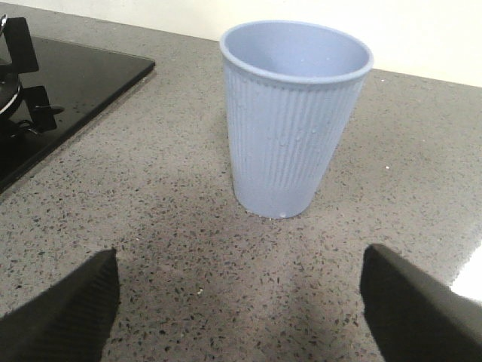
The physical width of the light blue ribbed cup near <276, 126> comes out to 7 cm.
The photo places the light blue ribbed cup near <276, 126> at a depth of 18 cm.
The longest visible dimension of the light blue ribbed cup near <276, 126> is 11 cm.
